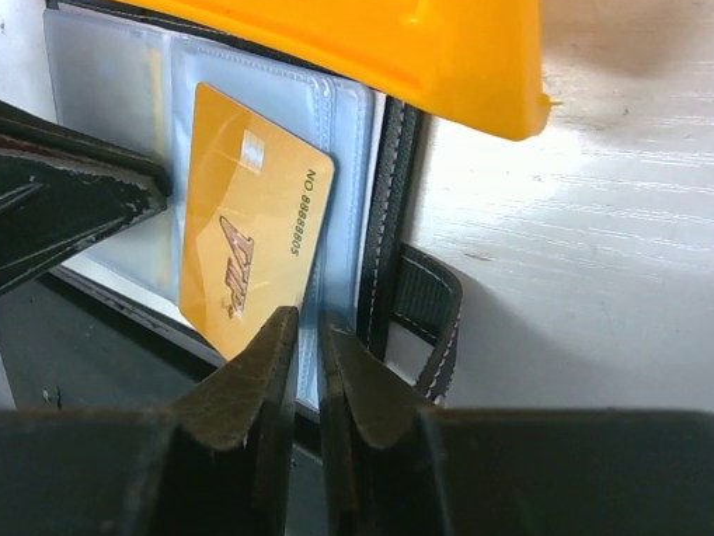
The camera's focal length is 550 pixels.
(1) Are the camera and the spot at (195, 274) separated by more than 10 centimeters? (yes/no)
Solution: Yes
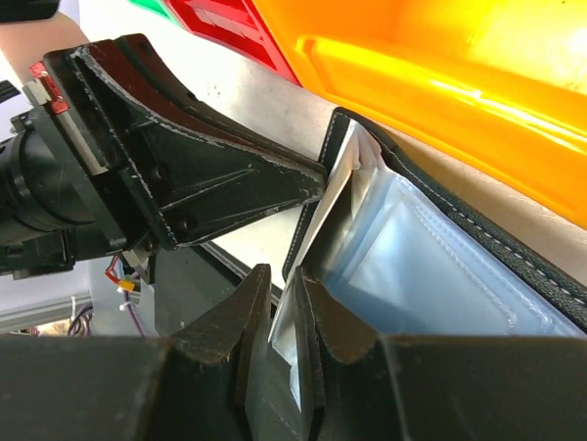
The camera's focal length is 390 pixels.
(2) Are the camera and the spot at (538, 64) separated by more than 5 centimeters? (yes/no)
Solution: Yes
